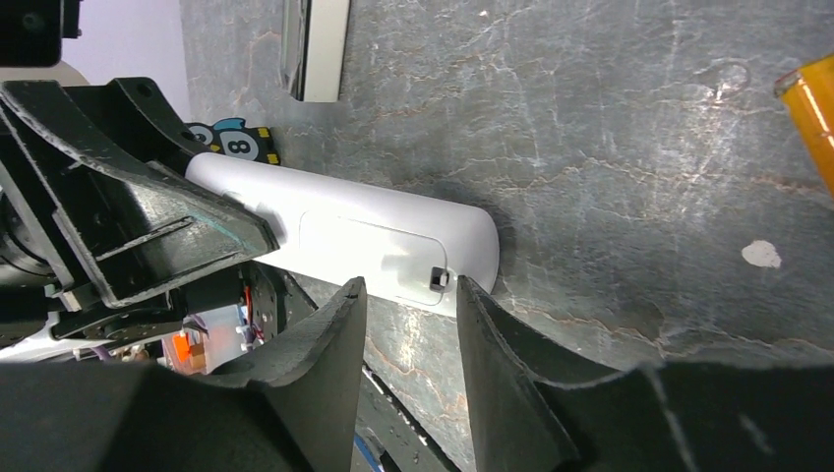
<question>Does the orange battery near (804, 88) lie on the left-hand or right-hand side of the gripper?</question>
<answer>Hmm, right.</answer>
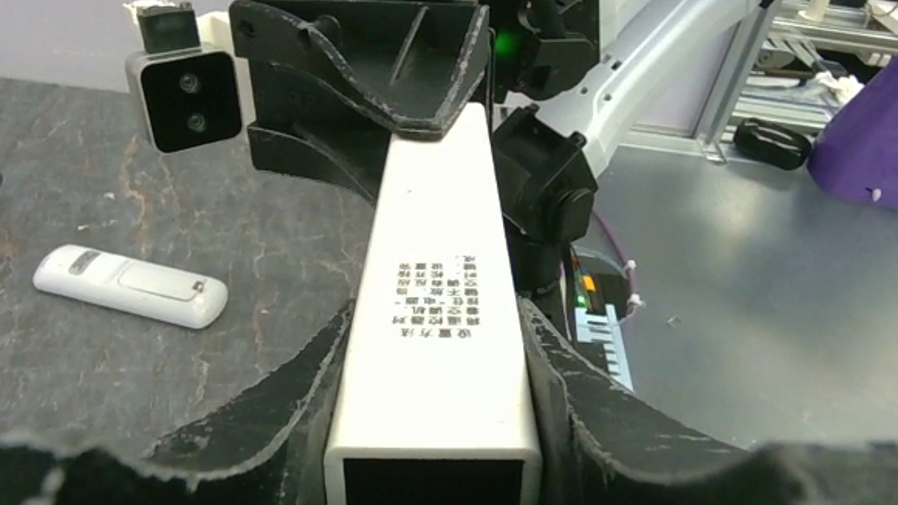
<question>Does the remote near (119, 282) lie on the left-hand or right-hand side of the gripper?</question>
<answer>Hmm, left.</answer>
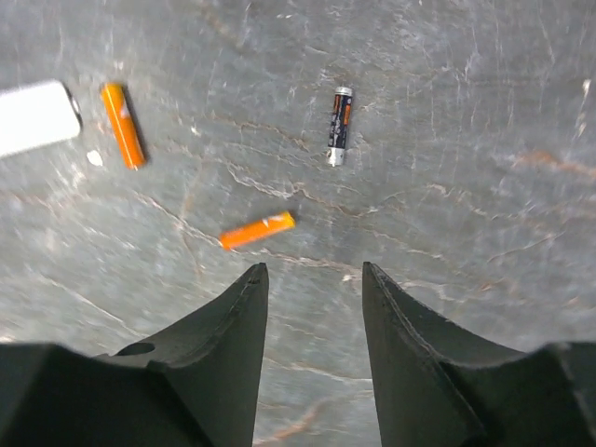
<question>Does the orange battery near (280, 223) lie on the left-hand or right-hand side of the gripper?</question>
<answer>Hmm, left.</answer>
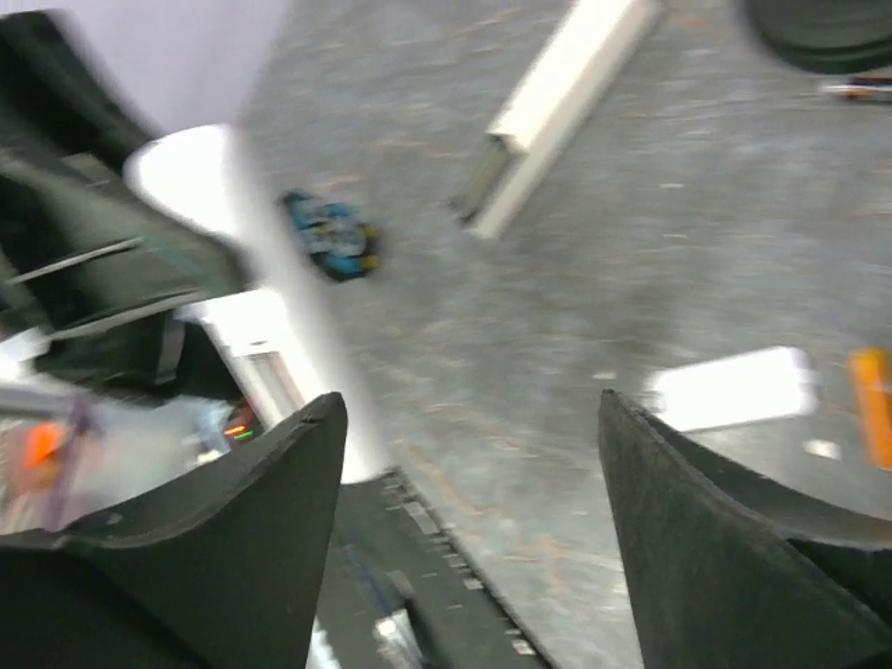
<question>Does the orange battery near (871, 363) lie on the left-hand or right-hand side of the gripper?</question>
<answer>Hmm, right.</answer>
